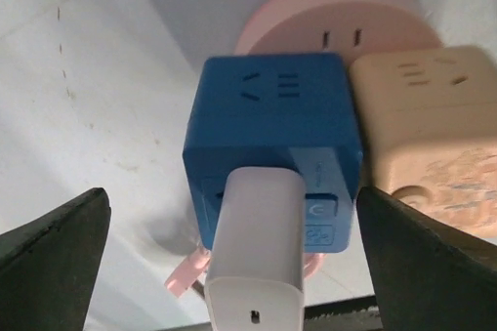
Q: whats the distance gripper tips -> the beige socket cube
Reply in plain English.
A: Straight-line range from the fingertips to the beige socket cube: 0.076 meters.
Q: Please report the left/right offset of the white plug from the gripper. Answer in a sentence.
A: The lateral shift required before the jaws line up with the white plug is 0.007 meters right.
Q: what is distance of the white plug to the camera
Tell me briefly.
A: The white plug is at a depth of 0.111 meters.
